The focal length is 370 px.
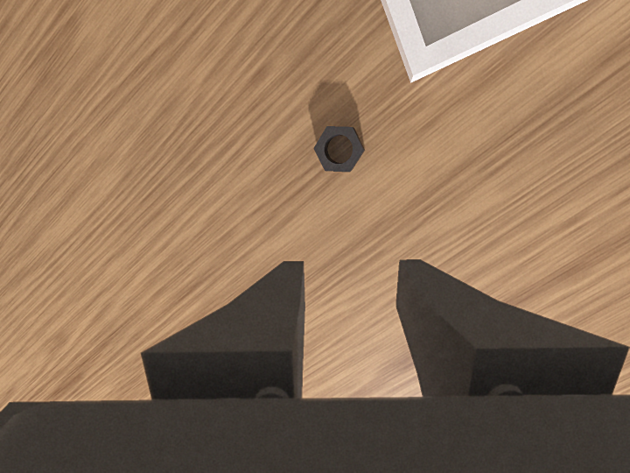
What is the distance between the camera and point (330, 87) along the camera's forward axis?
168mm

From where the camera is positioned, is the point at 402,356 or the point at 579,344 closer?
the point at 579,344

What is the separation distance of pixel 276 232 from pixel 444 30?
115mm

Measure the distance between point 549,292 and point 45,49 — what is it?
0.895 ft

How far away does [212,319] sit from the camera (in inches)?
2.91

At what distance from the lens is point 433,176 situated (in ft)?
0.552

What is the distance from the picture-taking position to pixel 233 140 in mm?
182

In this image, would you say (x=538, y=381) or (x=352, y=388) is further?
(x=352, y=388)

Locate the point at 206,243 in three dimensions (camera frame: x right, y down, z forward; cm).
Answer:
(-5.7, 0.3, 19.7)

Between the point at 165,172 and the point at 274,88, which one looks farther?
the point at 165,172

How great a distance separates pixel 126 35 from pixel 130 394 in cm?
20.3

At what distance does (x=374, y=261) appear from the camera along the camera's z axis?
18.3 centimetres

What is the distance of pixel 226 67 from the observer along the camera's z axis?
0.571 feet

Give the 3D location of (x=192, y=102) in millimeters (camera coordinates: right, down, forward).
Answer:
(-60, -65, 181)

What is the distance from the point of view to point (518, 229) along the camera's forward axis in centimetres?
16.7

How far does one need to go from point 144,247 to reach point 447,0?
0.186 m

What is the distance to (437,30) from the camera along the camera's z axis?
5.98 inches
